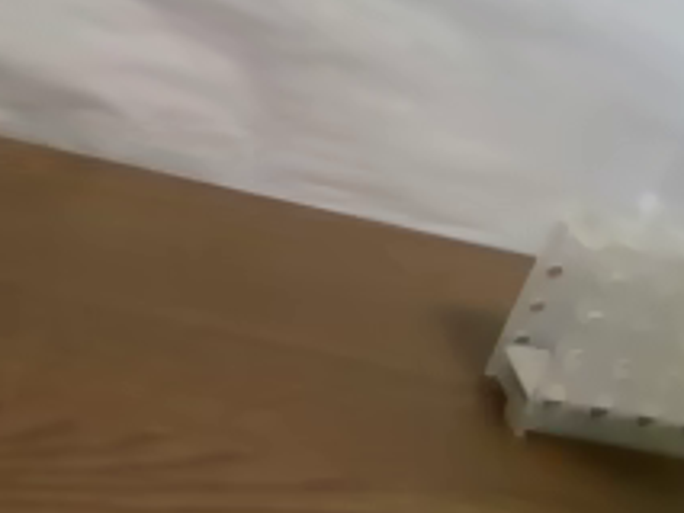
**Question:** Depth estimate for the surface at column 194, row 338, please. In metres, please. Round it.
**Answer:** 0.48 m

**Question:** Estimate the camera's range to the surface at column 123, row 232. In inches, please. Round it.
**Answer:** 22 in

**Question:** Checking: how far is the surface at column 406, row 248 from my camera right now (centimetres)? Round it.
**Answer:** 64 cm

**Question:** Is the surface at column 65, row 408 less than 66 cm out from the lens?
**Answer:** Yes

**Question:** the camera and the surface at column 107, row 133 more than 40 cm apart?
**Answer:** Yes

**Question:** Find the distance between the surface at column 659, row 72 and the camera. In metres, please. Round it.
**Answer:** 0.65 m

